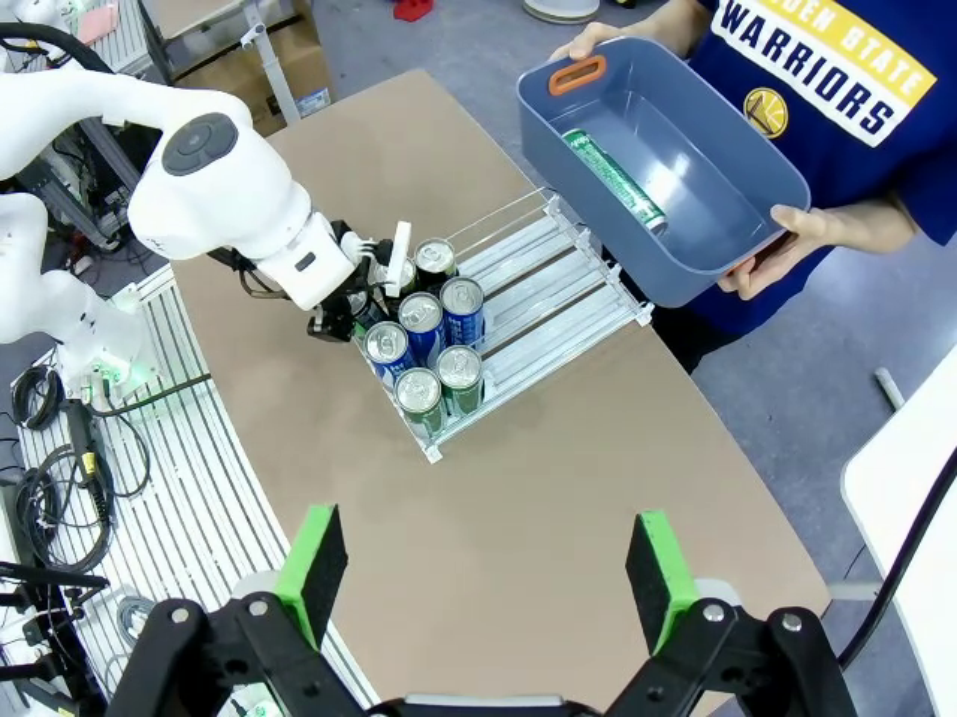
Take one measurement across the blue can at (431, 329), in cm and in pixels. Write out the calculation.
Physical size ≈ 4.2 cm
Endpoints: (409, 333), (444, 327)
Apparent size = √((444 - 409)² + (333 - 327)²) = 36 px
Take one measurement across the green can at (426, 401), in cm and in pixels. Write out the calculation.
Physical size ≈ 4.4 cm
Endpoints: (403, 409), (441, 397)
Apparent size = √((441 - 403)² + (409 - 397)²) = 40 px
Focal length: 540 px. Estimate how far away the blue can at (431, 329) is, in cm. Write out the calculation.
Depth = focal length · physical size / apparent size = 540 · 4.2 / 36 = 63.0 cm
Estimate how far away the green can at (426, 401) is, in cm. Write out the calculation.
Depth = focal length · physical size / apparent size = 540 · 4.4 / 40 = 59.4 cm
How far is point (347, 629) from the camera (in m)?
0.630
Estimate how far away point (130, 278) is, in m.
1.814
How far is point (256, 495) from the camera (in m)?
0.817
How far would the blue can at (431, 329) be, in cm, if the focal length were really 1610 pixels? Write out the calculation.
Depth = focal length · physical size / apparent size = 1610 · 4.2 / 36 = 187.8 cm
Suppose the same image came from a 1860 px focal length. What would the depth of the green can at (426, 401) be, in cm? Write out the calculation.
Depth = focal length · physical size / apparent size = 1860 · 4.4 / 40 = 204.6 cm
